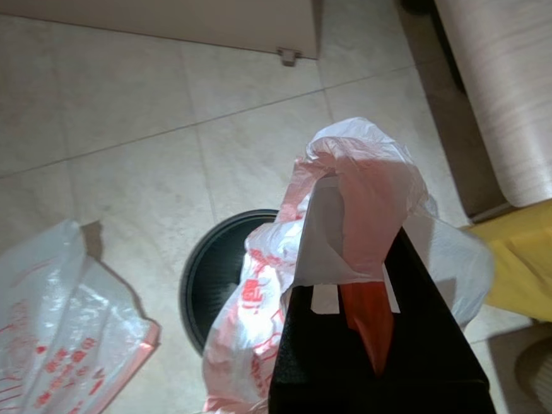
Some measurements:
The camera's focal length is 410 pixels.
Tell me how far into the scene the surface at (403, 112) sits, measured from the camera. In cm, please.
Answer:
83.9cm
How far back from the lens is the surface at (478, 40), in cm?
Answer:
43.8cm
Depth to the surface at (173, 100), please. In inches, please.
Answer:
36.2in
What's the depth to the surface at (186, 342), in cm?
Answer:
88.5cm
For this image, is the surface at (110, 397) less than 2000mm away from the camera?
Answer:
yes
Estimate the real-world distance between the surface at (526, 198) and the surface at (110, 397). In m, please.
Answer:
0.848m
